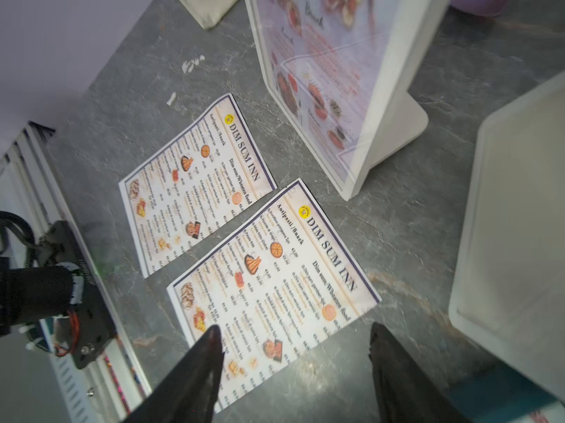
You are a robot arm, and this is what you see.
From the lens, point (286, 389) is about 23.8 cm away.
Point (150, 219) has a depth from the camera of 32.8 cm.
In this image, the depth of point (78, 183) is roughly 39.1 cm.
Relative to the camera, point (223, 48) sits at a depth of 31.9 cm.
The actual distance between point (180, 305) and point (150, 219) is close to 11.6 cm.
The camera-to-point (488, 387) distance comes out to 16.9 cm.
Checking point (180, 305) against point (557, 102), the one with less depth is point (557, 102).
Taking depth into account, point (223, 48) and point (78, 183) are 30.1 cm apart.
